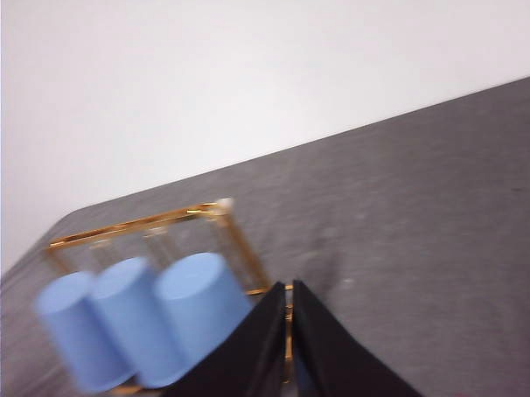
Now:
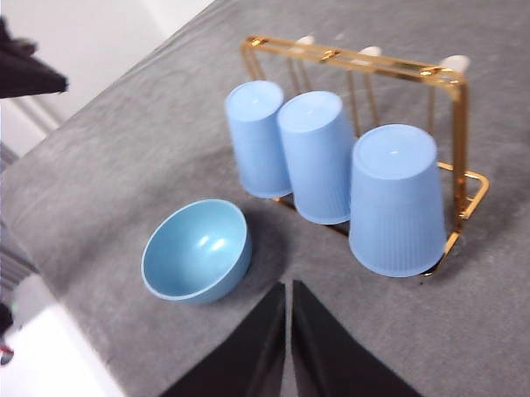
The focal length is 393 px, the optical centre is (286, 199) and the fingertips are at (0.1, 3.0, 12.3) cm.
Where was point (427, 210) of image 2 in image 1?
[236, 312]
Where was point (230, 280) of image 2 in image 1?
out of view
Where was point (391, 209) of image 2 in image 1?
[209, 321]
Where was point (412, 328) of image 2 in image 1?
out of view
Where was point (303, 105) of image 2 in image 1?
[113, 273]
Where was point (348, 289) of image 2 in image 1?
out of view
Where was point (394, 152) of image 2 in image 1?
[193, 274]
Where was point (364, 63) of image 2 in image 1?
[154, 223]
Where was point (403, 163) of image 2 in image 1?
[201, 278]
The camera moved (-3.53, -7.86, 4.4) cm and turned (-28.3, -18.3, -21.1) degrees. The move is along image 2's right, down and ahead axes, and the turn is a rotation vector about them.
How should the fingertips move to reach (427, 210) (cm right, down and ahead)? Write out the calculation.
Match in image 1: (236, 312)
Lens distortion: small
Corrected for the turn = (236, 312) rotated by (28.3, 18.3, 21.1) degrees = (361, 115)
Parallax in y = 115 − 210 = -95 px
Pixels from centre = 115 − 199 = -84 px
Depth = (focal length × move down − pixels from centre × move ahead) ÷ parallax = (393 × (-7.86) − (-84) × 4.4) ÷ (-95) = (-3088.98 − (-369.6)) ÷ (-95) = -2719.38 ÷ (-95) = 28.6 cm
Right of the camera = (x − centre x) × depth ÷ focal length = (427 − 286) × 28.6 ÷ 393 = 10.3 cm
Down from the camera = (y − centre y) × depth ÷ focal length = (210 − 199) × 28.6 ÷ 393 = 0.8 cm
Offset = (right, down, depth) − fingertips = (10.3, 0.8, 28.6) − (0.1, 3.0, 12.3) = (10.2, -2.2, 16.3) cm
If I closed now, would that point be between the fingertips? no
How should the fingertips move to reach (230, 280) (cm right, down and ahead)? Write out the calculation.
Match in image 1: out of view, so can't triangulate
Depth ≈ 38.2 cm
Right of the camera = (x − centre x) × depth ÷ focal length = (230 − 286) × 38.2 ÷ 393 = -5.4 cm
Down from the camera = (y − centre y) × depth ÷ focal length = (280 − 199) × 38.2 ÷ 393 = 7.9 cm
Offset = (right, down, depth) − fingertips = (-5.4, 7.9, 38.2) − (0.1, 3.0, 12.3) = (-5.5, 4.9, 25.9) cm
If I closed now, would that point be between the fingertips? no
